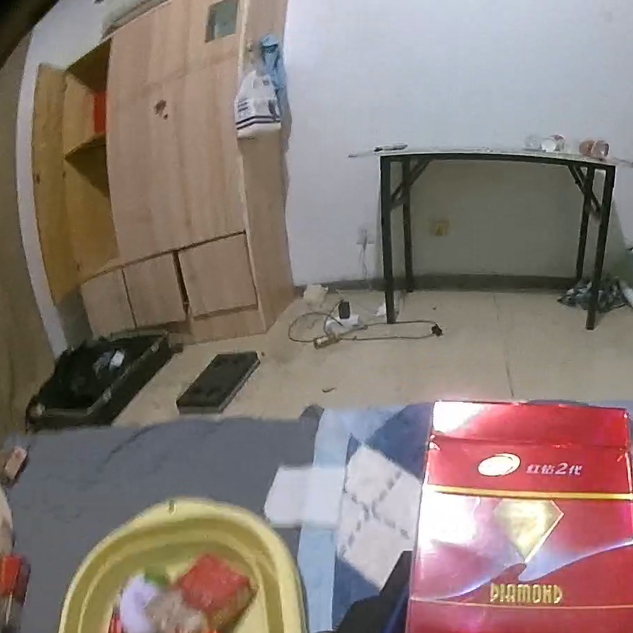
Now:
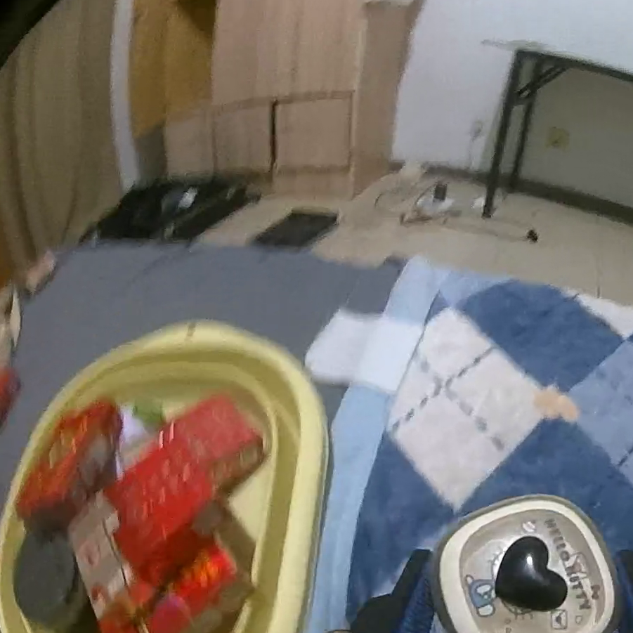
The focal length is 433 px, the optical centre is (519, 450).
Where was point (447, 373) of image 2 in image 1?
[371, 500]
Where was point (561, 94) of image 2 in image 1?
[432, 186]
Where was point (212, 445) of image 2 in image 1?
[214, 593]
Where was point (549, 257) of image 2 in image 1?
[456, 347]
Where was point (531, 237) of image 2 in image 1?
[435, 332]
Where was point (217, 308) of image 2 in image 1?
[183, 482]
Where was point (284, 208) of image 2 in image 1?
[207, 354]
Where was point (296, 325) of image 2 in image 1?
[251, 486]
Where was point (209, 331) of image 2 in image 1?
[186, 505]
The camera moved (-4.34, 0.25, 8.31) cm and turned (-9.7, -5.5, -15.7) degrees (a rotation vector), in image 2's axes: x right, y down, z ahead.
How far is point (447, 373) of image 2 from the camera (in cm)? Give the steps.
In image 1: (371, 500)
Lens distortion: too large to triangulate
Depth by eye: about 28.1 cm
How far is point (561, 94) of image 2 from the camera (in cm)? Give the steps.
In image 1: (432, 186)
Lens distortion: too large to triangulate
Depth by eye: about 131.9 cm
